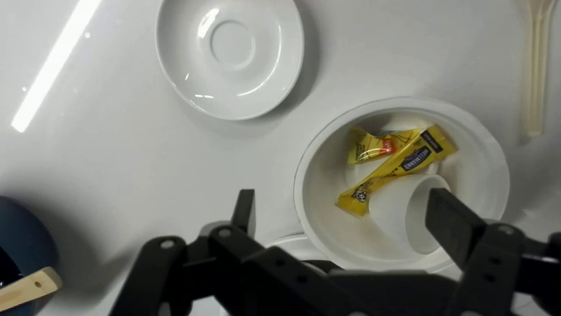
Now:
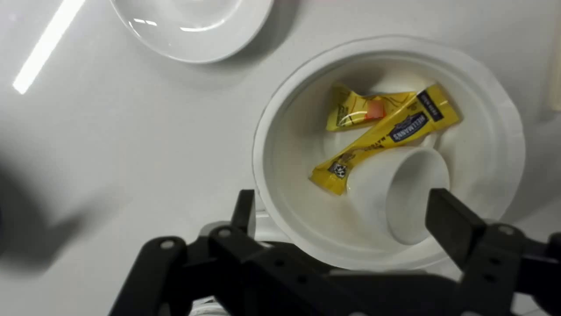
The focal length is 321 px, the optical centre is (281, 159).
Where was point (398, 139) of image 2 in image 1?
[408, 168]
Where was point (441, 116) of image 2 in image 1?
[440, 149]
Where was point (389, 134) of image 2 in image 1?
[400, 165]
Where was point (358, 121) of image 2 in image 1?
[373, 155]
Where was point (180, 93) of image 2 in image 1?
[222, 141]
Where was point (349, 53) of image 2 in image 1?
[367, 111]
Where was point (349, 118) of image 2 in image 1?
[366, 154]
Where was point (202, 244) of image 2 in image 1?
on the gripper
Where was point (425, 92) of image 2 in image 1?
[426, 131]
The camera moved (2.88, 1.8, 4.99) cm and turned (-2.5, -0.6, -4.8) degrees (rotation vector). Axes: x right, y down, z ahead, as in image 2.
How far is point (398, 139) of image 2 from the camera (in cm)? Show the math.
In image 1: (408, 168)
Lens distortion: small
Without the rotation = (408, 168) rotated by (2.5, 0.6, 4.8) degrees = (411, 165)
Disparity in y = 165 − 139 = 26 px
Pixels from centre = 165 − 159 = 6 px
Depth = (focal length × move down − pixels from centre × move ahead) ÷ disparity = (321 × 1.8 − 6 × 4.99) ÷ 26 = (577.8 − 29.94) ÷ 26 = 547.86 ÷ 26 = 21.1 cm
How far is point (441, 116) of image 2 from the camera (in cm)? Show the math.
In image 1: (440, 149)
Lens distortion: small
Without the rotation = (440, 149) rotated by (2.5, 0.6, 4.8) degrees = (445, 148)
Disparity in y = 148 − 116 = 32 px
Pixels from centre = 148 − 159 = -11 px
Depth = (focal length × move down − pixels from centre × move ahead) ÷ disparity = (321 × 1.8 − (-11) × 4.99) ÷ 32 = (577.8 − (-54.89)) ÷ 32 = 632.69 ÷ 32 = 19.8 cm
